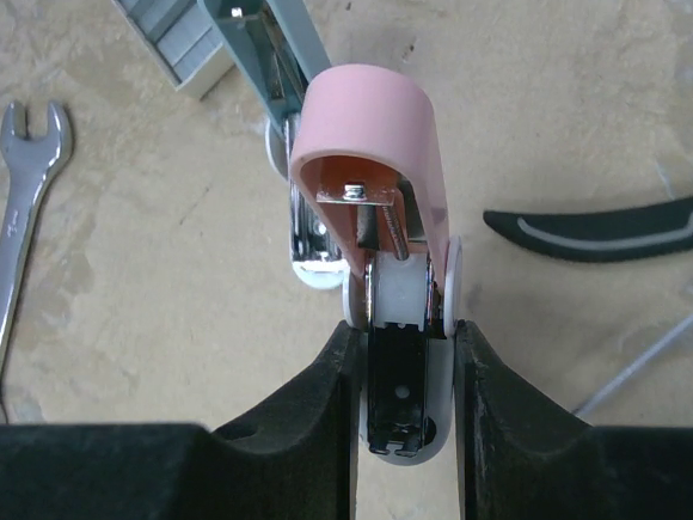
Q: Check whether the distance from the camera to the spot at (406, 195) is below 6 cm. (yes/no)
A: no
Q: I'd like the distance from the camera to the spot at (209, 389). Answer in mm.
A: It's roughly 223 mm from the lens.
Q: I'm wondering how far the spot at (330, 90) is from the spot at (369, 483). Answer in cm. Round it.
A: It's about 16 cm.
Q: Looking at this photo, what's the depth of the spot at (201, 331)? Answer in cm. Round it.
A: The depth is 22 cm.
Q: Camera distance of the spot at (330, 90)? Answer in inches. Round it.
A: Estimated at 3 in.
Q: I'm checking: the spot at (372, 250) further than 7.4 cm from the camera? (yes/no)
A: yes
